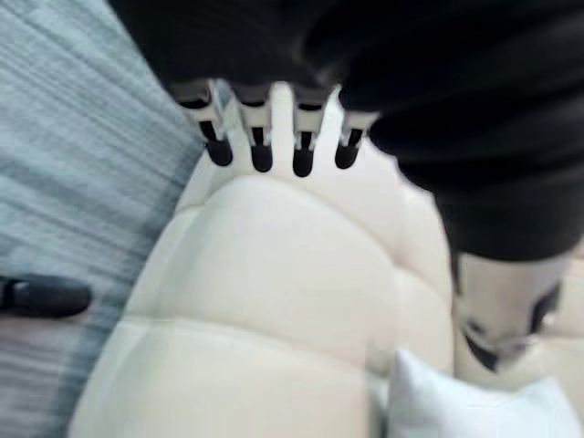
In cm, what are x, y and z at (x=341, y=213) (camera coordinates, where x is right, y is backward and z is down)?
(6.0, -38.2, -2.1)

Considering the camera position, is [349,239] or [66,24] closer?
[349,239]

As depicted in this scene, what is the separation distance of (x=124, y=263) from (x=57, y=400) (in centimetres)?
22.5

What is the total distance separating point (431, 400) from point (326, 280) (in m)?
0.175

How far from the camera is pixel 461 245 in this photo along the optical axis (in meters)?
0.116

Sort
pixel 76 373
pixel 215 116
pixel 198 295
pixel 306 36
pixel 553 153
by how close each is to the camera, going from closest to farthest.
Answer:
pixel 306 36
pixel 553 153
pixel 215 116
pixel 198 295
pixel 76 373

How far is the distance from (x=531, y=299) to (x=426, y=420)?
251 mm

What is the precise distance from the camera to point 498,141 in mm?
58

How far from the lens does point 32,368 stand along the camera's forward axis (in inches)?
15.99

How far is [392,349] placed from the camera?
39.6cm

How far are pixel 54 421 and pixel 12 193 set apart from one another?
35.9 cm

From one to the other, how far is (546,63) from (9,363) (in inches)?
24.64

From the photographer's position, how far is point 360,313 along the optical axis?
14.23 inches

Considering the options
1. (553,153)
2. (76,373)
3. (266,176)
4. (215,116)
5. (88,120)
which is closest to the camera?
(553,153)

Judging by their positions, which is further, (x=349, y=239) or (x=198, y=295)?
(x=349, y=239)

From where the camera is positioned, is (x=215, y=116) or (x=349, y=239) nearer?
(x=215, y=116)

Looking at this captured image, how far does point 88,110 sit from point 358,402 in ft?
2.234

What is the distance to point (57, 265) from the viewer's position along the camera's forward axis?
455mm

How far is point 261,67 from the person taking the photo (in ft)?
0.215

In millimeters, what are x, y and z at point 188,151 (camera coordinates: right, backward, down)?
(-263, -653, -183)

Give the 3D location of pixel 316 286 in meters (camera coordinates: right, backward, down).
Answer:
(0.020, -0.317, 0.067)

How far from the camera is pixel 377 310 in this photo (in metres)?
0.388

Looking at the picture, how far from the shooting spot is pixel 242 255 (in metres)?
0.280
